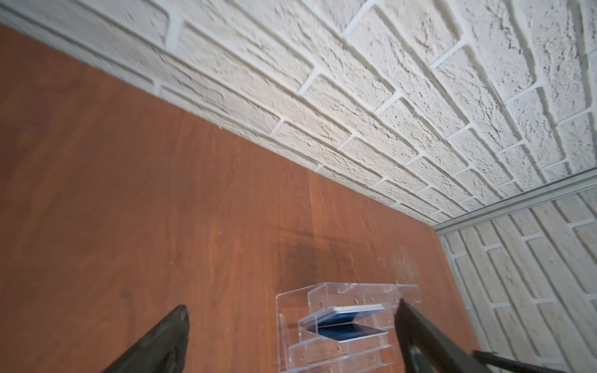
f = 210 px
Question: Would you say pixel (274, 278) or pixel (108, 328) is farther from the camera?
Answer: pixel (274, 278)

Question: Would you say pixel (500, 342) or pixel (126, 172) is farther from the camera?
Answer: pixel (500, 342)

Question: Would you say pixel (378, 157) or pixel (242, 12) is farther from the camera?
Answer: pixel (378, 157)

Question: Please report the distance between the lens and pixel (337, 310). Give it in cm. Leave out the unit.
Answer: 22.8

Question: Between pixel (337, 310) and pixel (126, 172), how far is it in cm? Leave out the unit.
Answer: 28.7

